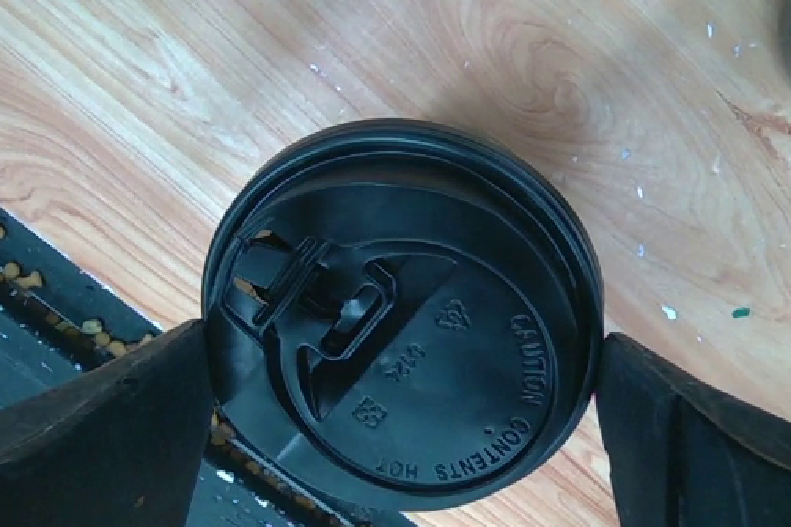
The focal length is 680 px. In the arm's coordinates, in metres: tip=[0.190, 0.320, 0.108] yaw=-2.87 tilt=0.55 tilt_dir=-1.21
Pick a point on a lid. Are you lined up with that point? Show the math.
Lid: pixel (403, 276)
Going straight down, the gripper lands at: (405, 338)
Gap right in the picture ≈ 0.001 m
Gap up in the picture ≈ 0.019 m
Picture right, in the arm's axes = (cos(yaw), sin(yaw)) = (cos(-2.87), sin(-2.87)) = (-0.963, -0.268)
Picture up, in the arm's axes = (-sin(yaw), cos(yaw)) = (0.268, -0.963)
Move = gap right * picture right + gap up * picture up = 0.001 * (-0.963, -0.268) + 0.019 * (0.268, -0.963) = (0.004, -0.019) m
Target = tip + move = (0.190, 0.320) + (0.004, -0.019) = (0.194, 0.301) m
Distance to move = sqrt(0.004^2 + (-0.019)^2) = 0.019 m
Lined up (within 0.02 m)? 0.019 < 0.02, so yes
